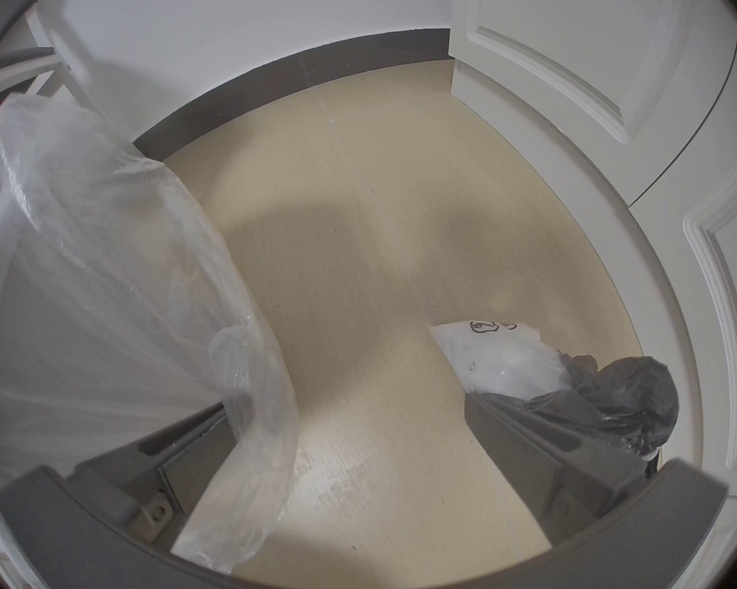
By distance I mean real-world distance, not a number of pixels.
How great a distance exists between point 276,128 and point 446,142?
0.333 metres

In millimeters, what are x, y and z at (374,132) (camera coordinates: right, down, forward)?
(13, -277, 341)

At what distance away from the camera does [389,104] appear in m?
0.370

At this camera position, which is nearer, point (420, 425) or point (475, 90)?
point (420, 425)

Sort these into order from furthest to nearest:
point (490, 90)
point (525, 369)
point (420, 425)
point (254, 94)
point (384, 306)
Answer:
point (254, 94) > point (490, 90) > point (384, 306) > point (420, 425) > point (525, 369)

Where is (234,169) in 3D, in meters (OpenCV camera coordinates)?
(-0.246, -0.231, 0.348)

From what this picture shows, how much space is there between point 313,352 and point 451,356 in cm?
13.9

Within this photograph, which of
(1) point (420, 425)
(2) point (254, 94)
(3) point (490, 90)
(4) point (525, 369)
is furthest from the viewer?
(2) point (254, 94)

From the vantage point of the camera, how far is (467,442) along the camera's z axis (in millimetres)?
193

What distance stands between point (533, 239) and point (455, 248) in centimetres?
11.1

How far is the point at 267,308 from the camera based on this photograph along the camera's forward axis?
0.846 ft

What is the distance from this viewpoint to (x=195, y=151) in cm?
39.6

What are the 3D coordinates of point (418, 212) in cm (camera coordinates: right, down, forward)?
(6.5, -10.4, 28.0)

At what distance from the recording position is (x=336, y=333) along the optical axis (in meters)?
0.242

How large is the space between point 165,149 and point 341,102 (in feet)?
1.524

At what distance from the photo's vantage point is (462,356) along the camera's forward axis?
0.589 ft

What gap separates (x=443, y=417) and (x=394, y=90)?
0.592 metres

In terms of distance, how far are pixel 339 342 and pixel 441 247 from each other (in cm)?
16.1

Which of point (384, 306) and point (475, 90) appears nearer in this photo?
point (384, 306)

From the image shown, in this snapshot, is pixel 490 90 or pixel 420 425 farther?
pixel 490 90

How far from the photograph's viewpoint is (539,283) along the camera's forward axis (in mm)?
238

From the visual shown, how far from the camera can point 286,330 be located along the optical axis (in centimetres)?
24.7

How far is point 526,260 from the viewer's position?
9.76 inches
